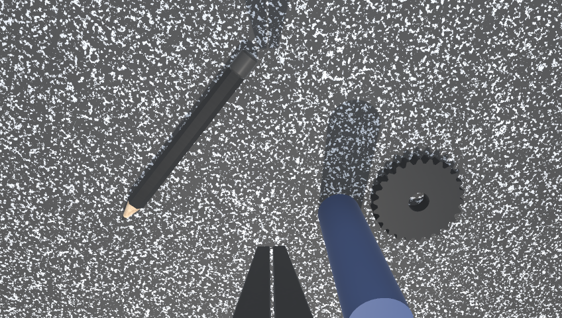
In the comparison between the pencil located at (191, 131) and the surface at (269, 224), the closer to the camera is the pencil located at (191, 131).
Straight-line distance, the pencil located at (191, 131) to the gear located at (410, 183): 4.5 inches.
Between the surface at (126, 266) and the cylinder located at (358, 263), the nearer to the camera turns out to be the cylinder located at (358, 263).
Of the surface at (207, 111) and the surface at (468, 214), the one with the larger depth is the surface at (468, 214).
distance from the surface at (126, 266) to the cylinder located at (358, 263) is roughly 5.5 inches
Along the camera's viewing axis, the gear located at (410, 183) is 7.7 inches out.
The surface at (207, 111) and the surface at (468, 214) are 6.1 inches apart.
